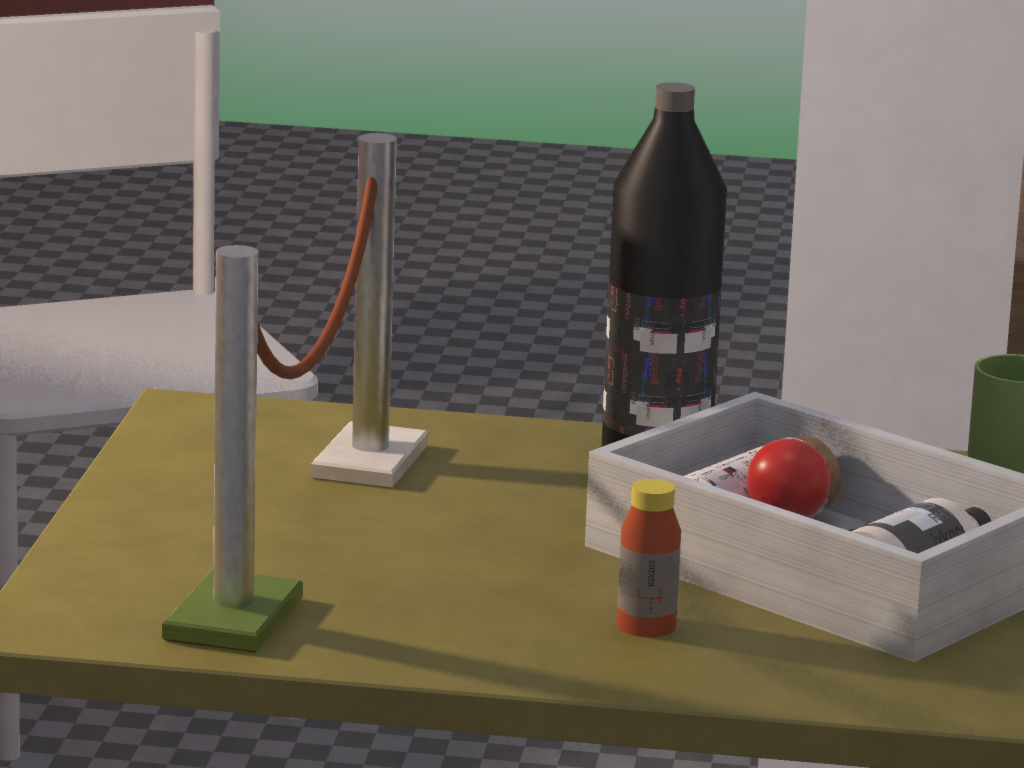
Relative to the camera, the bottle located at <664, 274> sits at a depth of two hundred sixty-six centimetres.
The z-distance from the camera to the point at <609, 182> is six hundred ninety-eight centimetres.
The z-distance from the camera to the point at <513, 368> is five hundred eighty-six centimetres.
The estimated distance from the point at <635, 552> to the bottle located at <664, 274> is thirty-two centimetres.
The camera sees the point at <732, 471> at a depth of two hundred fifty-six centimetres.
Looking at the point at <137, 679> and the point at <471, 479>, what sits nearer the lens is the point at <137, 679>.
